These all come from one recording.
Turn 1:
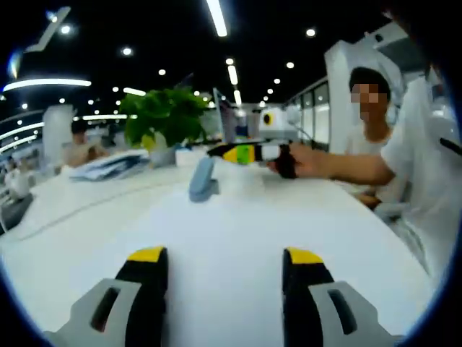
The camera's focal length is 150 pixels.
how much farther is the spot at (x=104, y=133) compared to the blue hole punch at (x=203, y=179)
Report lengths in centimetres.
350.9 centimetres
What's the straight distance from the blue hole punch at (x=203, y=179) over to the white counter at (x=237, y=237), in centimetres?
10.5 centimetres
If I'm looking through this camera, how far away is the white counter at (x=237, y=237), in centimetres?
14.4 centimetres
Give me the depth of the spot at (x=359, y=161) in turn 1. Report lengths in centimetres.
25.7 centimetres
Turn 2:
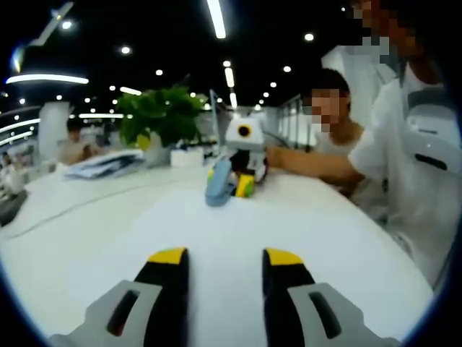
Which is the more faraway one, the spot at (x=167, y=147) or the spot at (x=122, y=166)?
the spot at (x=167, y=147)
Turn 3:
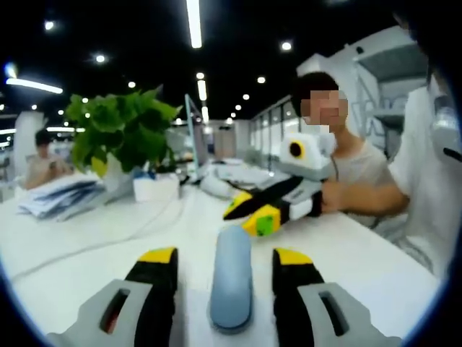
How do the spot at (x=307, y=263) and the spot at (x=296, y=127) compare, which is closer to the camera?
the spot at (x=307, y=263)
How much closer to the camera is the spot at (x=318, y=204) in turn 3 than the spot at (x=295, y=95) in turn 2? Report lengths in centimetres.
458.4 centimetres
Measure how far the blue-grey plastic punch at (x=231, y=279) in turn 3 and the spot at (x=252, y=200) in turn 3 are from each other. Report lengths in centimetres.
14.7 centimetres
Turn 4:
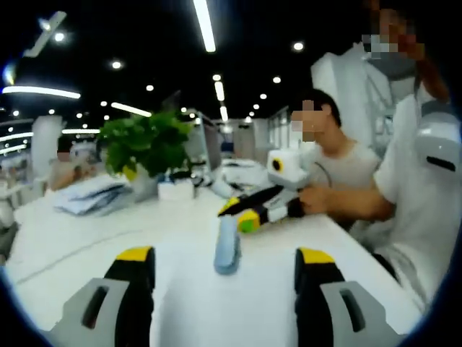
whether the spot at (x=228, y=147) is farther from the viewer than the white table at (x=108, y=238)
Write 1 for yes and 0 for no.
1
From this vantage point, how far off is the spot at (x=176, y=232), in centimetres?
25.0 centimetres
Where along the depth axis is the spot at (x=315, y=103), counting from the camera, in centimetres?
41.4 centimetres
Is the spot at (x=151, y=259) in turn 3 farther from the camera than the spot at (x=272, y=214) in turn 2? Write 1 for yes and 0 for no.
0
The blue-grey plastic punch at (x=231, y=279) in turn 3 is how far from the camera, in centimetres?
6.6 centimetres
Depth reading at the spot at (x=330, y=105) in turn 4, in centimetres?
40.8 centimetres
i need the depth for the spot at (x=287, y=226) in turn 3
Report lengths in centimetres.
20.9 centimetres
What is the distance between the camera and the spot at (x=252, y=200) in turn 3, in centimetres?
20.8 centimetres
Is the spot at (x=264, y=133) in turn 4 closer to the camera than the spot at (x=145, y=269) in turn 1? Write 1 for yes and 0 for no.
0
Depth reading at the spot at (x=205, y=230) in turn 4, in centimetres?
26.4 centimetres
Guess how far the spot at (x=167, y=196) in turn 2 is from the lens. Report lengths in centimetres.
23.6 centimetres
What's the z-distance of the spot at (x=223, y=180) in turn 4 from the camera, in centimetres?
47.1 centimetres
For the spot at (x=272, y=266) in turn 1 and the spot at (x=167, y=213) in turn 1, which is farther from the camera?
the spot at (x=167, y=213) in turn 1
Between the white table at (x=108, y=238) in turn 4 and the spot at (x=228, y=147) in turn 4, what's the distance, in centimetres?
638.5 centimetres
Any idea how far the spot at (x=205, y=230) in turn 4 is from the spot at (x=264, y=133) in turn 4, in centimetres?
626.2 centimetres
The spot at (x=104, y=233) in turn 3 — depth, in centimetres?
15.5 centimetres
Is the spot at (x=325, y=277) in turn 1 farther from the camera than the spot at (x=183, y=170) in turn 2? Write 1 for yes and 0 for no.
0
